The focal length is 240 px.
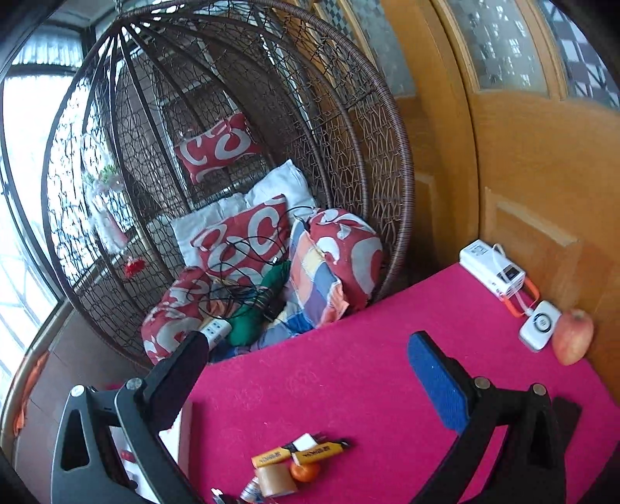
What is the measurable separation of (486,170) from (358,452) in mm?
533

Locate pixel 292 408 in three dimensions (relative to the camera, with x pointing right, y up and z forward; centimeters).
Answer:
(-2.6, -25.2, 35.4)

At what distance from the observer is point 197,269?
80.4 cm

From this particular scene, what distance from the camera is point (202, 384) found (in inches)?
17.72

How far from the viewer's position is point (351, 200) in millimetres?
687

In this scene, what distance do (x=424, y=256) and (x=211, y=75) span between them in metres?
0.903

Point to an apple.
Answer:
(572, 335)

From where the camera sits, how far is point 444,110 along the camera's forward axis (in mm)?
337

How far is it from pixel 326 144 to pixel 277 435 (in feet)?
2.542

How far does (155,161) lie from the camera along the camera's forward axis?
740mm

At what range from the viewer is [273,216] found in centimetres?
81.2

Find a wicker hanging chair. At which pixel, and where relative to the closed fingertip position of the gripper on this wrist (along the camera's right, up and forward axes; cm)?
[348,155], offset (11.7, 34.0, 50.3)

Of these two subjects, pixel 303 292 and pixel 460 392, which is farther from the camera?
pixel 303 292

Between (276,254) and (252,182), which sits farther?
(252,182)

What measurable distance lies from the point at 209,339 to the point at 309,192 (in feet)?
1.898

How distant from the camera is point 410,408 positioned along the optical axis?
28.1cm

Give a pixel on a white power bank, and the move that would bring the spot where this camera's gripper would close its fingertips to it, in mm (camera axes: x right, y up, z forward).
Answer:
(492, 270), offset (353, 20, 228)

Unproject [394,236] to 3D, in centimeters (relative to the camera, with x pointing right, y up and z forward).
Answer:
(18.8, 5.4, 49.2)

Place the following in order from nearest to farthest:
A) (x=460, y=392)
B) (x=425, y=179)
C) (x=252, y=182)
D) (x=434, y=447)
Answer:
(x=460, y=392) → (x=434, y=447) → (x=425, y=179) → (x=252, y=182)

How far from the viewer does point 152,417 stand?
5.5 cm
